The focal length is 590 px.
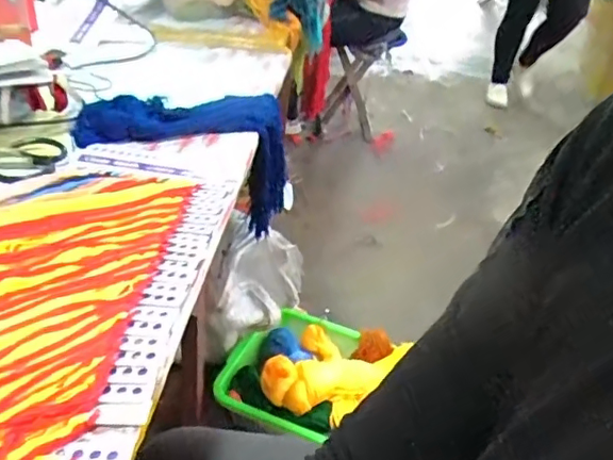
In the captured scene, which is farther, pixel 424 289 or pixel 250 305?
pixel 424 289

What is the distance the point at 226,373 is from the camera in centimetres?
124.1

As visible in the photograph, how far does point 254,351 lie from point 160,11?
1009mm

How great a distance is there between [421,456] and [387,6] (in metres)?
2.448

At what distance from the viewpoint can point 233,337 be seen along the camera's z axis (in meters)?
1.262

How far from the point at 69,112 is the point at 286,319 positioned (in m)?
0.687

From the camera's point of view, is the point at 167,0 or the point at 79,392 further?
the point at 167,0

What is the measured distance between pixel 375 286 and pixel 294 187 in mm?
492

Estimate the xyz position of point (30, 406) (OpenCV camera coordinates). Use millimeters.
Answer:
(-224, 143, 478)

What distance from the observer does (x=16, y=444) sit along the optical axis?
1.480 feet

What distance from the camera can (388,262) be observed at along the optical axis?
2.143 m

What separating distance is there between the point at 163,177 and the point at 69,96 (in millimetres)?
303

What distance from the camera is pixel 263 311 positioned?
1298 millimetres

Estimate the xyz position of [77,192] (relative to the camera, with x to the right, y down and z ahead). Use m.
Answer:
(-0.293, -0.048, 0.755)

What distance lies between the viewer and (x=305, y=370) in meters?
1.188

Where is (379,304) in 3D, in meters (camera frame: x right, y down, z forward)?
(0.254, 0.258, 2.058)

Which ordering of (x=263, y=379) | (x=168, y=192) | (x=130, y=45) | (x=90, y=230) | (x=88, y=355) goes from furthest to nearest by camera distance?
(x=130, y=45) > (x=263, y=379) > (x=168, y=192) > (x=90, y=230) > (x=88, y=355)

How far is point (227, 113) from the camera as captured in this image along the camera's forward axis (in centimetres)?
102.2

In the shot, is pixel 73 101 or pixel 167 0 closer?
pixel 73 101

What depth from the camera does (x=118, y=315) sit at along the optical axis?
59.1cm

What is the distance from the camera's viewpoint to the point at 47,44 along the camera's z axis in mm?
1273

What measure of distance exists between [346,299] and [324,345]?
678 millimetres

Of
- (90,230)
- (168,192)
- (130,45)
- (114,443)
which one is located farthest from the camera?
(130,45)
